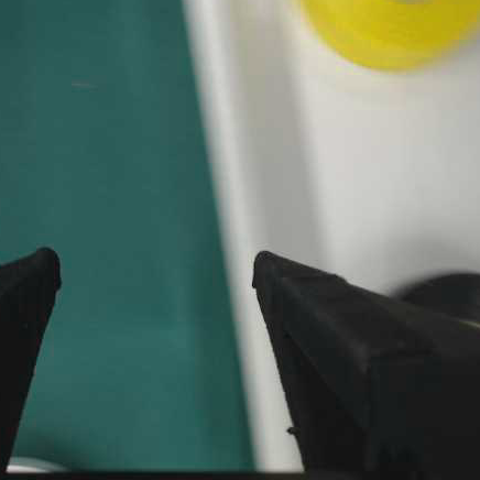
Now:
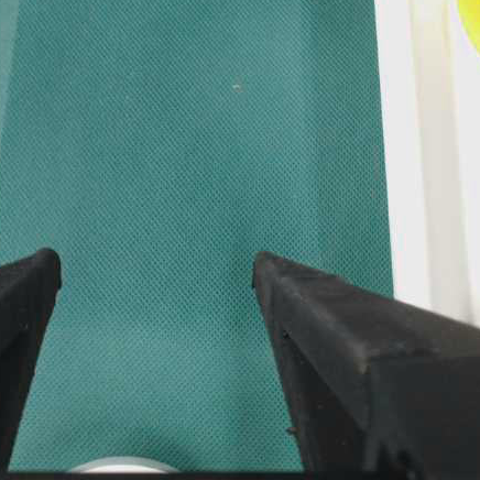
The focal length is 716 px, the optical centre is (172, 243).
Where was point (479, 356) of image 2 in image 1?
on the gripper
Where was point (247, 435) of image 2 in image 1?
[120, 422]
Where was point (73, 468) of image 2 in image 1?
out of view
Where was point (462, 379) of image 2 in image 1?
on the gripper
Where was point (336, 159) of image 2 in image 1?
[194, 147]
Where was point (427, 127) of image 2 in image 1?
[279, 110]
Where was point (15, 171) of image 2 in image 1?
out of view
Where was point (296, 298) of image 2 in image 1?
on the gripper
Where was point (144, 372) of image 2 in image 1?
hidden
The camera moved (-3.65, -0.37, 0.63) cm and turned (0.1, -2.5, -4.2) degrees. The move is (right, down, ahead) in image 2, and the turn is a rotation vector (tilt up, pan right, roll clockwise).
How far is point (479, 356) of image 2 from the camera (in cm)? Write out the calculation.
Match in image 1: it moves with the camera, so can't triangulate
Depth by eye ≈ 8.9 cm
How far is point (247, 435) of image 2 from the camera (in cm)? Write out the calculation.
Match in image 1: (120, 422)
Lens distortion: small
Without the rotation = (120, 422) rotated by (-0.1, 2.5, 4.2) degrees = (138, 420)
Shift in x = 138 - 247 = -109 px
Pixels from centre = 138 - 172 = -34 px
Depth = (focal length * move right - pixels from centre * move ahead) / shift = (716 * (-3.65) - (-34) * 0.63) / (-109) = (-2613.4 - (-21.42)) / (-109) = -2591.98 / (-109) = 23.8 cm
